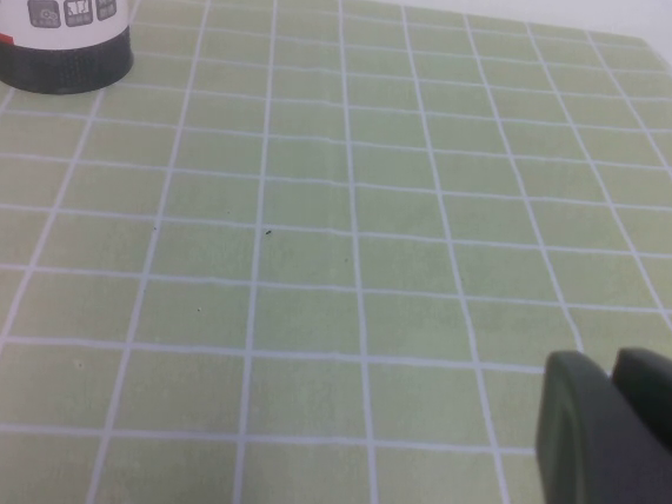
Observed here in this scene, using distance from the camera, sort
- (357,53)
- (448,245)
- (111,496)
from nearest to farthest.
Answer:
(111,496) → (448,245) → (357,53)

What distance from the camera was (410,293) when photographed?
33.7 cm

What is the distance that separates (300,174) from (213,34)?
6.97 inches

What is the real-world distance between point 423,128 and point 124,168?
0.188 meters

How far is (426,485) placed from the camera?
0.258 m

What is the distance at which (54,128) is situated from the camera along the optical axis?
0.407 meters

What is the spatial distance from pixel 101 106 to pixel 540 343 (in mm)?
286

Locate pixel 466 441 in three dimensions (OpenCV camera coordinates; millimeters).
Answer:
(51, 73, 275)

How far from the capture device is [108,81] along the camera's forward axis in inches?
17.62

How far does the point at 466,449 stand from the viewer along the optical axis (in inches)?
10.73

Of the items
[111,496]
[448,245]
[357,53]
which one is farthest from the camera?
[357,53]

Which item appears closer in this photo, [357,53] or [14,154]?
[14,154]

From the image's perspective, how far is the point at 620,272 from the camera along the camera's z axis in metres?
0.371

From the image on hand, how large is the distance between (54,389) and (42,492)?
0.145ft

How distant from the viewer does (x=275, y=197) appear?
38.3 cm

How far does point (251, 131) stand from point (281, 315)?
15.6 centimetres

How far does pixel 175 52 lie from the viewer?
49.4 cm

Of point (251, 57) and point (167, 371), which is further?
point (251, 57)

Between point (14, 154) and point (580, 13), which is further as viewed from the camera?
point (580, 13)

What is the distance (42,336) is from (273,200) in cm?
13.8

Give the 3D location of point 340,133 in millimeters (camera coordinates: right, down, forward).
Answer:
(3, -73, 443)

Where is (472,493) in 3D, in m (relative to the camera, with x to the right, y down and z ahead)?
(0.050, 0.088, 0.258)

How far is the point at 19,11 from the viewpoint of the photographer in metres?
0.397
